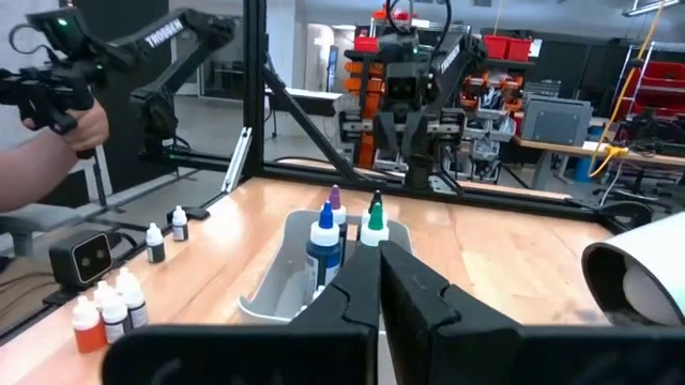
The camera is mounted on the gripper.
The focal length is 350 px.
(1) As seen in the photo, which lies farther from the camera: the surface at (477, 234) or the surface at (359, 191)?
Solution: surface at (359, 191)
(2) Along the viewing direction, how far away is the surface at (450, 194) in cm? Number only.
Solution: 70.7
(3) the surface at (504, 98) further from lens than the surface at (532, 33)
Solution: no
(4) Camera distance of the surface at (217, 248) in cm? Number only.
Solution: 46.7
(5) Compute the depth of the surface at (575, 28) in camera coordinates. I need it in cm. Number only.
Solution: 377.5
